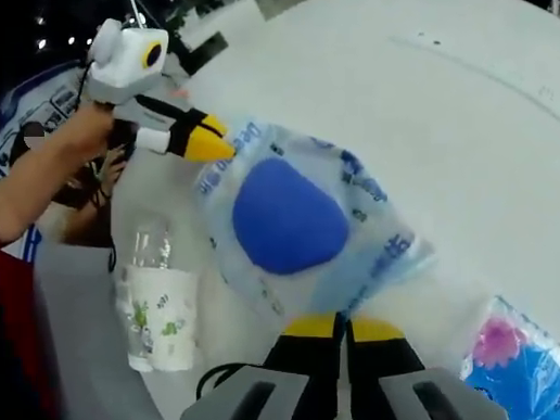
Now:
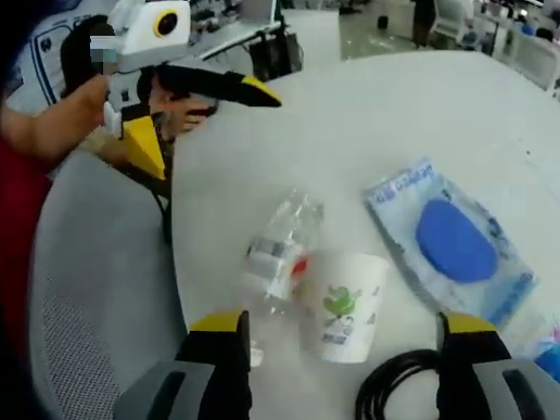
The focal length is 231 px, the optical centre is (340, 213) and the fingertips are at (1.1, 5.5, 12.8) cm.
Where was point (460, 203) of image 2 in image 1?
[294, 152]
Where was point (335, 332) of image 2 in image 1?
[145, 342]
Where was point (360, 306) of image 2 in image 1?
[150, 317]
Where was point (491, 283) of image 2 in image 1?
[331, 268]
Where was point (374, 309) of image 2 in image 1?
[170, 320]
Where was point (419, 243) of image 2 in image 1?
[235, 232]
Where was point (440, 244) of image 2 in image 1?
[255, 227]
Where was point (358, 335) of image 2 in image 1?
[162, 345]
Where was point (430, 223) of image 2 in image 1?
[245, 200]
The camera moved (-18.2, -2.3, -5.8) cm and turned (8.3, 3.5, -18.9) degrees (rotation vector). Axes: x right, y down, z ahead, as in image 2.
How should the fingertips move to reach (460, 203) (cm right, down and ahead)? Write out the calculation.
Match in image 1: (294, 152)
Lens distortion: too large to triangulate
Estimated depth ≈ 25.3 cm
Right of the camera ≈ 14.6 cm
Down from the camera ≈ -1.3 cm
Offset = (right, down, depth) − fingertips = (14.6, -1.3, 25.3) − (1.1, 5.5, 12.8) = (13.5, -6.8, 12.5) cm
Between the fingers? no
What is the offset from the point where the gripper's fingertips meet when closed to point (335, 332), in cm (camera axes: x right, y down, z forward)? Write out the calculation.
Match in image 1: (145, 342)
Lens distortion: too large to triangulate
Estimated depth ≈ 14.4 cm
Right of the camera ≈ -0.3 cm
Down from the camera ≈ 8.2 cm
Offset = (right, down, depth) − fingertips = (-0.3, 8.2, 14.4) − (1.1, 5.5, 12.8) = (-1.4, 2.7, 1.6) cm
Between the fingers? no
